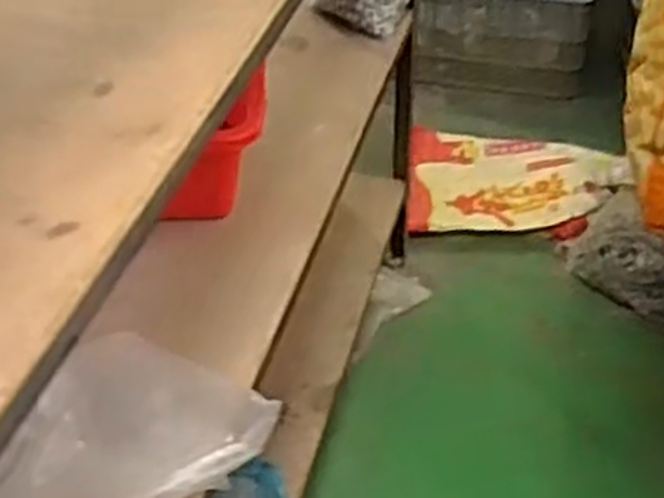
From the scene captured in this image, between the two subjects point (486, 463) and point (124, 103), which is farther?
point (486, 463)

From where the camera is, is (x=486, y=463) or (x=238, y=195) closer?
(x=238, y=195)

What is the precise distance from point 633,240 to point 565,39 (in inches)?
33.00

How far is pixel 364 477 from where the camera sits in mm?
1695

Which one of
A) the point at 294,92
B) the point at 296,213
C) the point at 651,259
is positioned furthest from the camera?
the point at 651,259

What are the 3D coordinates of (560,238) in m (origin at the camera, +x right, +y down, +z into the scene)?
(0.509, -0.024, 2.265)

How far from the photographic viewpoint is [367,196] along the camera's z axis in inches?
73.26

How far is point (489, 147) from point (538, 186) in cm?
20.4

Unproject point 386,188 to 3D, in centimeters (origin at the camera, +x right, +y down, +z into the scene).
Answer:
(10.3, -11.5, 190.6)

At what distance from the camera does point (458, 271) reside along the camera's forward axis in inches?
86.01

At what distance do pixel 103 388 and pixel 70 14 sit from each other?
0.371m

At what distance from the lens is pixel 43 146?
774mm

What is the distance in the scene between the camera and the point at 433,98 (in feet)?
9.138

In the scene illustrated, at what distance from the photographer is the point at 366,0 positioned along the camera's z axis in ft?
5.637

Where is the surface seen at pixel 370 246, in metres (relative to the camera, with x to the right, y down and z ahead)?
(0.070, -0.006, 1.840)

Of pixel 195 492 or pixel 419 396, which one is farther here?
pixel 419 396

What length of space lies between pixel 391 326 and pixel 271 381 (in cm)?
50.2

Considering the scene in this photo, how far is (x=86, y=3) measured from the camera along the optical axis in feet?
3.347

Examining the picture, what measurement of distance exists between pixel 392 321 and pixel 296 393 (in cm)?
49.6

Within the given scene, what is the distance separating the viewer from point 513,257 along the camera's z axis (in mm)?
2234

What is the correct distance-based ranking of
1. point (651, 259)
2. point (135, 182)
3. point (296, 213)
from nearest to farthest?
point (135, 182) < point (296, 213) < point (651, 259)

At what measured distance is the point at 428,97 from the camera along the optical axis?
2785 mm

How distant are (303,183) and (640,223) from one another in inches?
39.89
